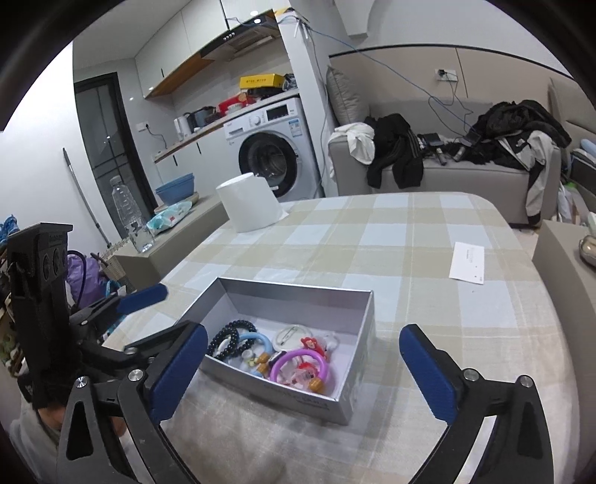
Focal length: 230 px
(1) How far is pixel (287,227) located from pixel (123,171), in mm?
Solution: 2253 millimetres
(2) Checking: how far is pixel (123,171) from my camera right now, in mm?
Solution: 1634 millimetres
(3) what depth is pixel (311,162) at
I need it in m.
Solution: 1.371 metres
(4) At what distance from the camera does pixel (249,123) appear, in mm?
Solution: 1305 millimetres
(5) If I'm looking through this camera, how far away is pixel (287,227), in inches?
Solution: 19.2 inches
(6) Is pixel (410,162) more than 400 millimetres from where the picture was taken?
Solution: yes
